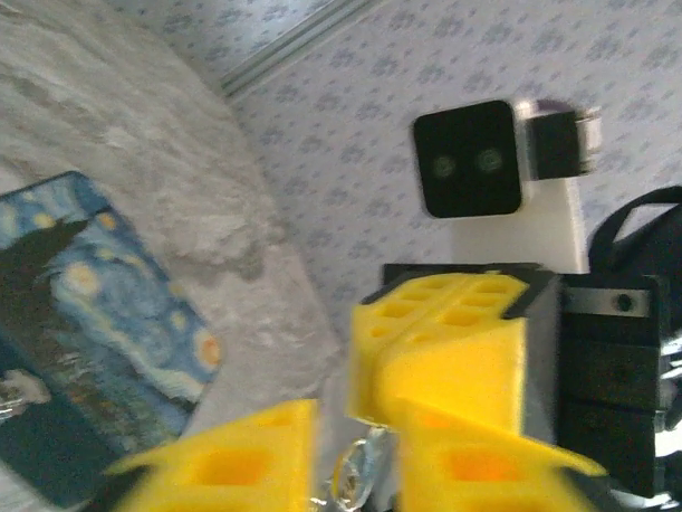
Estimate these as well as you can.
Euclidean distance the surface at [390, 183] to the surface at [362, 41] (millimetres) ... 278
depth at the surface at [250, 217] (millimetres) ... 698
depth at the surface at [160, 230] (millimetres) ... 477
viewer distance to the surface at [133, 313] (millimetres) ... 288
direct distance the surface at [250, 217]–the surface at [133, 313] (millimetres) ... 422
